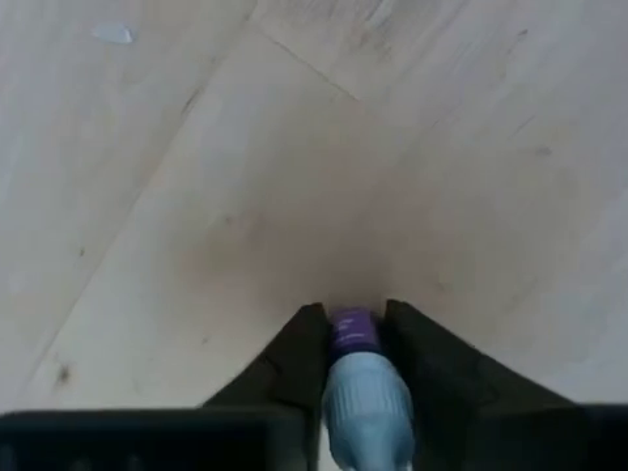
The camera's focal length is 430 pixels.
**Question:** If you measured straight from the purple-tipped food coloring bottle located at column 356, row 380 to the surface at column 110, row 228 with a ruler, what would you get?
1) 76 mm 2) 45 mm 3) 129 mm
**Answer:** 1

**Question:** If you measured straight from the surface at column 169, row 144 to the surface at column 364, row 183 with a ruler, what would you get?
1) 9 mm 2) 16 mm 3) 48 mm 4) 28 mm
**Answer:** 3

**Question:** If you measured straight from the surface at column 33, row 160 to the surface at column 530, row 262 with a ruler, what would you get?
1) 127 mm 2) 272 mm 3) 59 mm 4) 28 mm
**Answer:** 1

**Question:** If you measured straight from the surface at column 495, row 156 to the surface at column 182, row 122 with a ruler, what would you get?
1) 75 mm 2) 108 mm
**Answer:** 1

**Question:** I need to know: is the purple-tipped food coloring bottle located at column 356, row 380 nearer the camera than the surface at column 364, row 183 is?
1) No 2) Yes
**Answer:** 2

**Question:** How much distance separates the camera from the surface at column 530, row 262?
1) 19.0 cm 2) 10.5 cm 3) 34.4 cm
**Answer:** 2

